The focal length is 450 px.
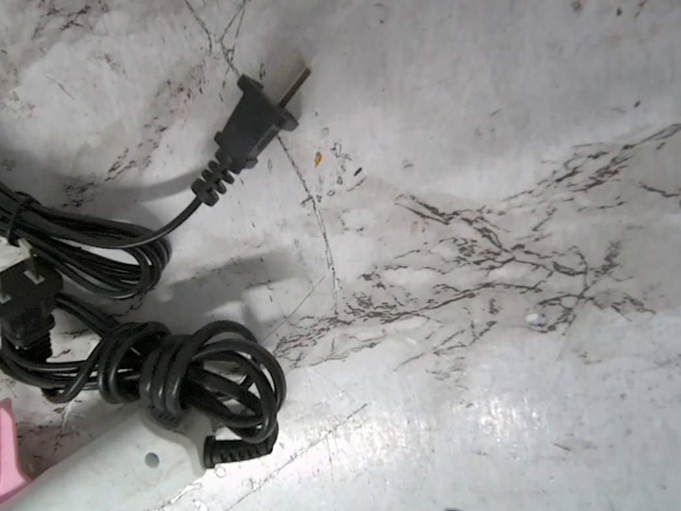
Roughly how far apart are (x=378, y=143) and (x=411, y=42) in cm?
3.1

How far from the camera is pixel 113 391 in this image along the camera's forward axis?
0.16 meters

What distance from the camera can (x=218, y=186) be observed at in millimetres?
153

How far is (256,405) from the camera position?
0.16 metres

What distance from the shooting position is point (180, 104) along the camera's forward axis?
16.3 centimetres

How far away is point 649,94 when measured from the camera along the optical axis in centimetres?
16.2

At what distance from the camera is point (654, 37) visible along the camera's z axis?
6.28 inches

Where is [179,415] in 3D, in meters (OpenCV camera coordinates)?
(-0.065, 0.060, 0.168)

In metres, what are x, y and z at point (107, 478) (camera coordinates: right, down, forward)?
(-0.096, 0.086, 0.167)

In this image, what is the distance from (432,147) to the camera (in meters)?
0.17

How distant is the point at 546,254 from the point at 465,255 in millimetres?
28

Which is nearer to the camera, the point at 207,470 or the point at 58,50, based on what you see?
the point at 58,50

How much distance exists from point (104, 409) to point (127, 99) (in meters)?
0.13

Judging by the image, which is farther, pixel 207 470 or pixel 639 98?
pixel 207 470

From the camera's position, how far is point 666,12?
0.16 metres

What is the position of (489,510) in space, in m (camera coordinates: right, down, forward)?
(0.062, 0.101, 0.193)

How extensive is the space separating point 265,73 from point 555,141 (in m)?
0.10

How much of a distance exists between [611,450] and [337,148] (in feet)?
0.50

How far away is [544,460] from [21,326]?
210 mm

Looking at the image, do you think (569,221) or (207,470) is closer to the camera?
(569,221)

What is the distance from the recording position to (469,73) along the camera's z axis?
16.1 cm
